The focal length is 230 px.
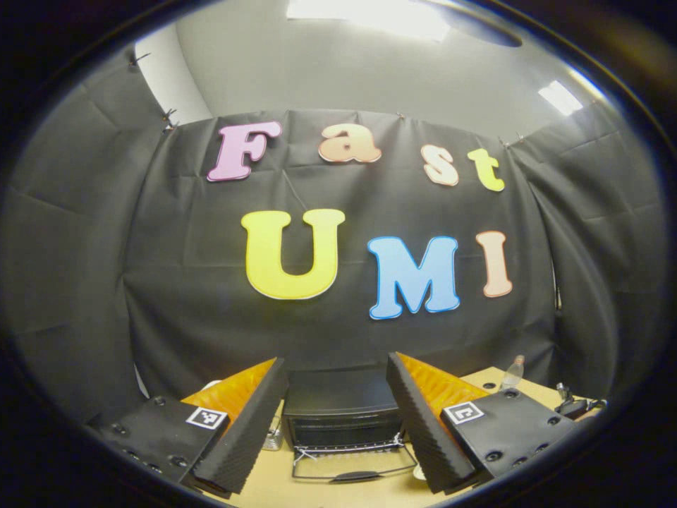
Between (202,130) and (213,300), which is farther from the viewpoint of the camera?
(202,130)

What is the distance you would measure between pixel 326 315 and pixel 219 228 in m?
0.50

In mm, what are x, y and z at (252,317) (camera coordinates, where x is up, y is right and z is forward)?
(-234, -276, 664)

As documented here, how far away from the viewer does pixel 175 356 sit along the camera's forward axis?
0.59 meters

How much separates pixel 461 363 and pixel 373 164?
978mm

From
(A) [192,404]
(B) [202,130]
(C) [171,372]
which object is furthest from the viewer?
(B) [202,130]

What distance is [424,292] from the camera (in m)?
0.75

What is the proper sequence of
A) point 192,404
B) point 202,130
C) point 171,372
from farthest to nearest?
point 202,130 > point 171,372 > point 192,404

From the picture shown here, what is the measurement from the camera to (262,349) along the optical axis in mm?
655

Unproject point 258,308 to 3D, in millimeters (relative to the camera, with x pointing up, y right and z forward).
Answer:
(-199, -256, 671)

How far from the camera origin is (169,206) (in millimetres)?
669

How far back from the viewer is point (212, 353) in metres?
0.63

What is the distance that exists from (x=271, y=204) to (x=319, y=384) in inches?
26.18

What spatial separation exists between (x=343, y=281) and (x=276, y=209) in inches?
14.46

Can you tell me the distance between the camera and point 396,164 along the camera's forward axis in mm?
830

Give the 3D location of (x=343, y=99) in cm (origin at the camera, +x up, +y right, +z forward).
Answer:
(178.4, 6.7, 177.9)

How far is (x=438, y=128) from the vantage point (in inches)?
36.02

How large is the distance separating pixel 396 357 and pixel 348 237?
2.097 ft

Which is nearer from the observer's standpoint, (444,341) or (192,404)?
(192,404)

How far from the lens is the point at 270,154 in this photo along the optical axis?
2.605ft

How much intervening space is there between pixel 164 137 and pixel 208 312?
37.76 inches

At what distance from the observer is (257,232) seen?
717 mm

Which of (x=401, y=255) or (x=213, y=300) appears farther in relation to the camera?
(x=401, y=255)
